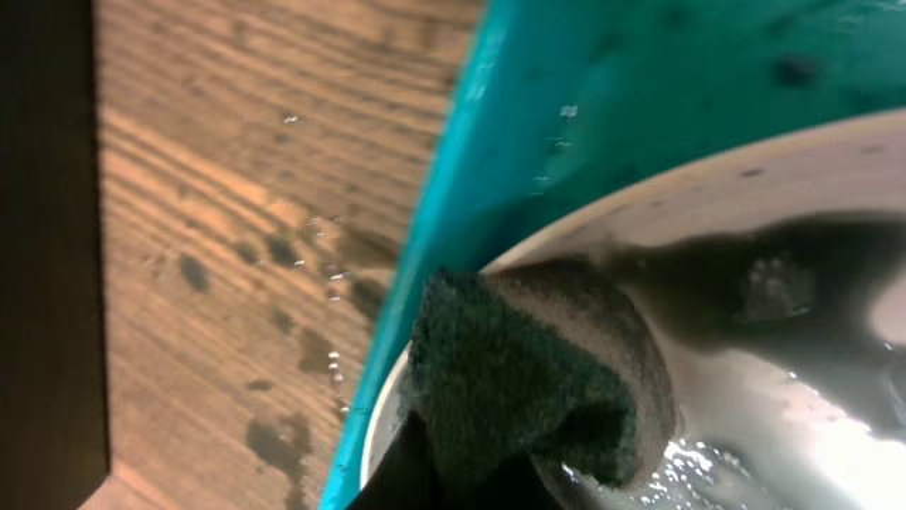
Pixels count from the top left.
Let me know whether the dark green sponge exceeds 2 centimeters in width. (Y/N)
Y.

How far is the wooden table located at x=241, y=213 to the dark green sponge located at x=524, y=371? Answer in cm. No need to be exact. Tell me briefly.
~9 centimeters

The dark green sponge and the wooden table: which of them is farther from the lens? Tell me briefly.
The wooden table is further away.

